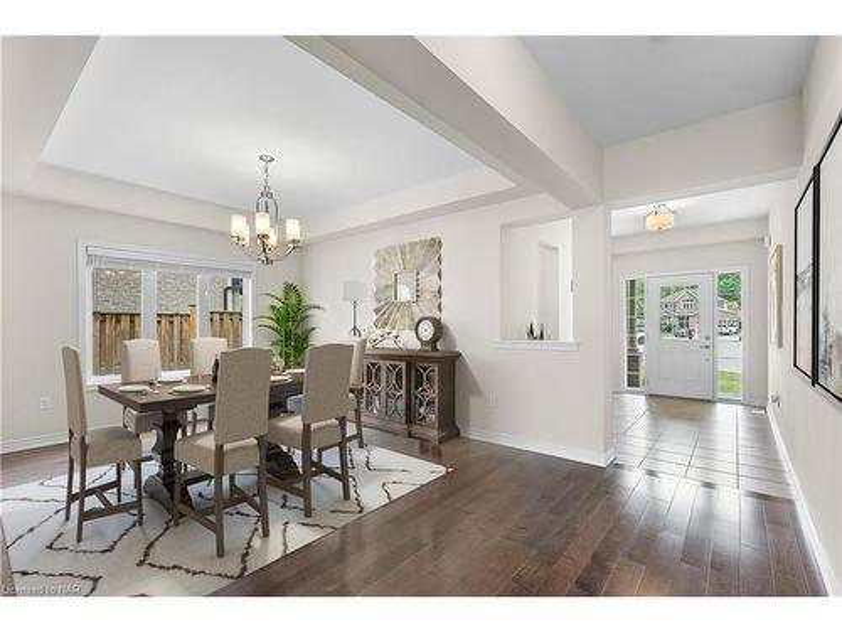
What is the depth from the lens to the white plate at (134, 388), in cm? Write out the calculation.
Edges: (118, 388), (150, 388)
Physical size across the view ≈ 22.2 cm
Size in pixels = 150 - 118 = 32 px
Focal length ≈ 400 px
Distance = focal length · physical size / size in pixels = 400 · 22.2 / 32 = 277.5 cm
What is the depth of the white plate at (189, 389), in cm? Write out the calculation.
Edges: (172, 388), (207, 388)
Physical size across the view ≈ 23.6 cm
Size in pixels = 207 - 172 = 35 px
Distance = focal length · physical size / size in pixels = 400 · 23.6 / 35 = 269.7 cm
